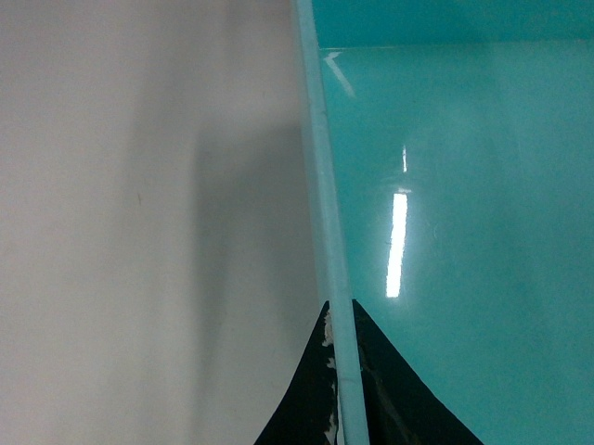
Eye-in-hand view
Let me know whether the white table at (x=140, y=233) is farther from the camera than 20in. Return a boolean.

false

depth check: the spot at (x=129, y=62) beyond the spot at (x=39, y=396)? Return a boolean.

true

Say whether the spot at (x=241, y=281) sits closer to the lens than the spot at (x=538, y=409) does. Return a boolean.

false

